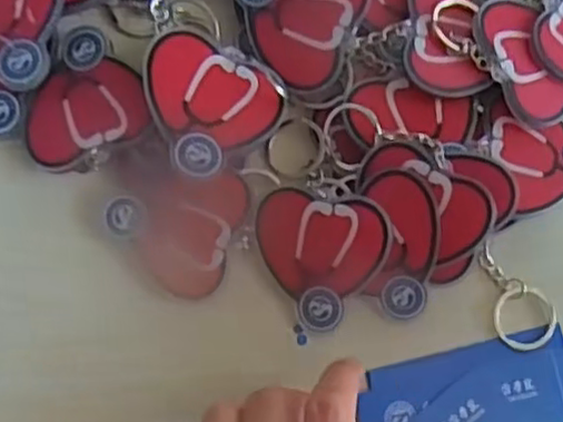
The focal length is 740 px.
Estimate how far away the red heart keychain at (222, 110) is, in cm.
27.8
